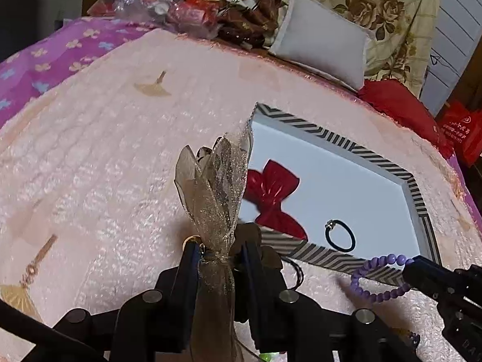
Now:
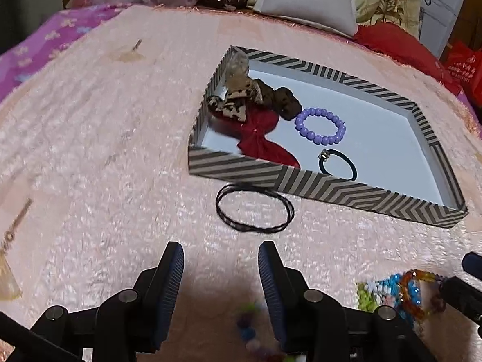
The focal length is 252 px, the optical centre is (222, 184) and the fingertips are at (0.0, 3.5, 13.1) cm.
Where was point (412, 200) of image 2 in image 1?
[399, 272]
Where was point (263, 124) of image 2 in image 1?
[281, 196]
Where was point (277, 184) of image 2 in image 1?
[292, 253]
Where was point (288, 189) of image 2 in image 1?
[300, 257]
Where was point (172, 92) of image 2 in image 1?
[199, 142]
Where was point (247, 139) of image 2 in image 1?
[266, 211]
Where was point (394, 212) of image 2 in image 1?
[382, 279]
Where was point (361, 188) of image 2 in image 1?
[360, 261]
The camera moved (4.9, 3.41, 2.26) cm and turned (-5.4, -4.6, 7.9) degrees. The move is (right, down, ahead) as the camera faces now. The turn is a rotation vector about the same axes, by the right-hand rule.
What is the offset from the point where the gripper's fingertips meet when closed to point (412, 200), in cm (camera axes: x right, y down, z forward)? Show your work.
Same point in image 1: (399, 272)
Lens distortion: too large to triangulate
Depth by eye ≈ 19.0 cm
Right of the camera ≈ 18.2 cm
Down from the camera ≈ 1.6 cm
Offset = (right, down, depth) - fingertips = (18.2, 1.6, 19.0) - (0.0, 3.5, 13.1) = (18.2, -1.9, 5.9) cm
Between the fingers? no
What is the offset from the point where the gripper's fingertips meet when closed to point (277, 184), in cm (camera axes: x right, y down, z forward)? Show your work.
Same point in image 1: (292, 253)
Lens distortion: too large to triangulate
Depth by eye ≈ 21.3 cm
Right of the camera = (x - centre x) · depth / focal length = (277 - 222) · 21.3 / 252 = 4.6 cm
Down from the camera = (y - centre y) · depth / focal length = (184 - 184) · 21.3 / 252 = 0.0 cm
Offset = (right, down, depth) - fingertips = (4.6, 0.0, 21.3) - (0.0, 3.5, 13.1) = (4.6, -3.5, 8.2) cm
Between the fingers? no
